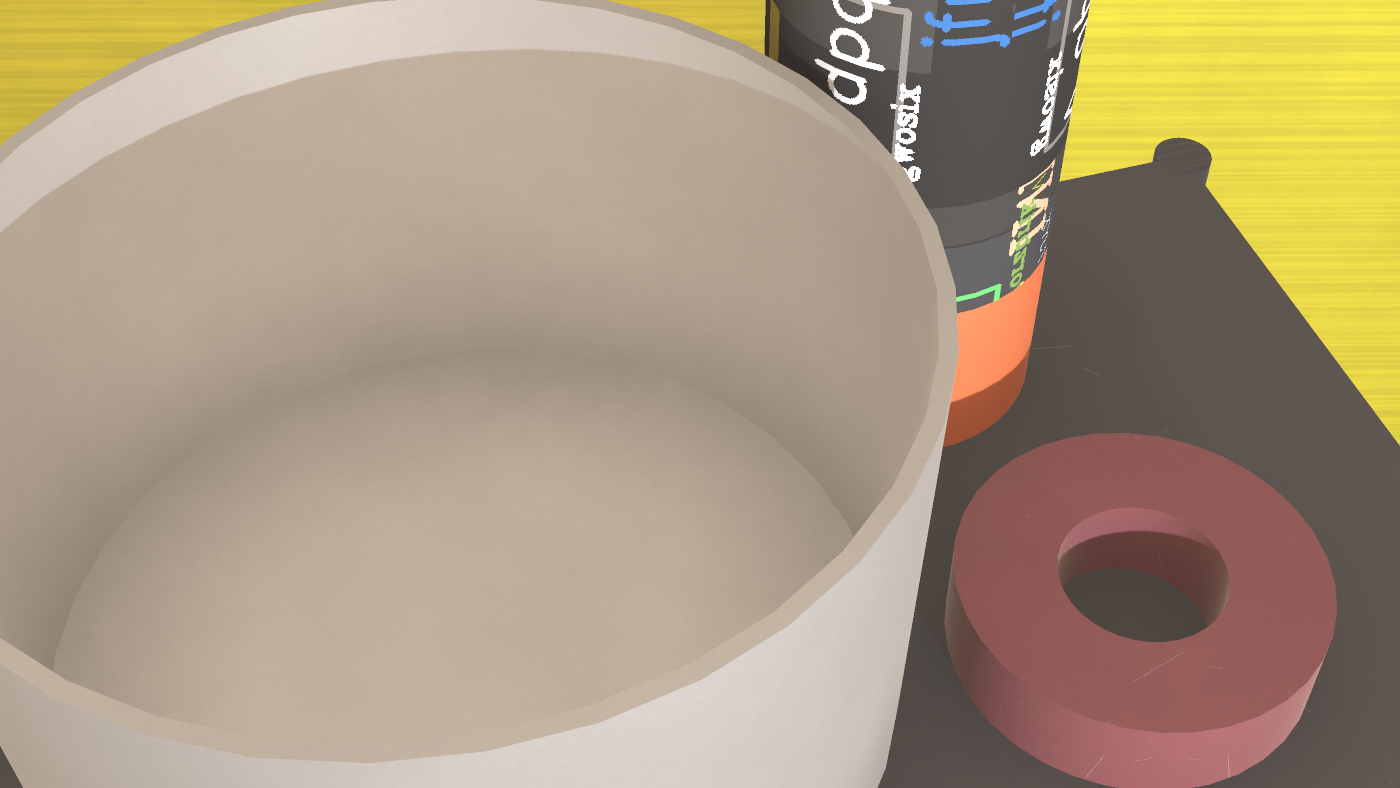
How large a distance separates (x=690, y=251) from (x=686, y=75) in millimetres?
43

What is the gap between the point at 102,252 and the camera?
13.97 inches

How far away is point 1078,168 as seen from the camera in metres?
0.822

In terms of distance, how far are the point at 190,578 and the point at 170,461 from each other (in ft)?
0.099

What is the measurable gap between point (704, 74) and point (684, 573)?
98mm

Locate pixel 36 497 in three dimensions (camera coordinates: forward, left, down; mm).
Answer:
(355, 123, 19)

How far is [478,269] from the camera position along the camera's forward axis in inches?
15.94

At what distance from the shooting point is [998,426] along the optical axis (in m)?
0.410

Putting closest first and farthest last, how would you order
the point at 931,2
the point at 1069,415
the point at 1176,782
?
the point at 931,2 < the point at 1176,782 < the point at 1069,415

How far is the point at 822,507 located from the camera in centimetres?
38.9

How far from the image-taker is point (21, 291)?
1.110 feet

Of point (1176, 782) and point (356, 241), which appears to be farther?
point (356, 241)

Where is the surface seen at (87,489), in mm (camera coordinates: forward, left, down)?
(373, 120, 19)

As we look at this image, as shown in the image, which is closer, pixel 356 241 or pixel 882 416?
pixel 882 416

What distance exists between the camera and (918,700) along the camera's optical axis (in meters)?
0.362

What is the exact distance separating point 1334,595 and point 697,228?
14.0 cm

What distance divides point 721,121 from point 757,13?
0.418 meters

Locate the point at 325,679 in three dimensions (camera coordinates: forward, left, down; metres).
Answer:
(0.361, 0.071, 0.054)

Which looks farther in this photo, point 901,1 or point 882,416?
point 882,416

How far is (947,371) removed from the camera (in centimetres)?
28.9

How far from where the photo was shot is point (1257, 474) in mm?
400

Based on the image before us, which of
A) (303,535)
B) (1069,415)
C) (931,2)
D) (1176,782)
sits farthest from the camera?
(1069,415)

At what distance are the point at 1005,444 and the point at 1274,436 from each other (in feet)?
0.189
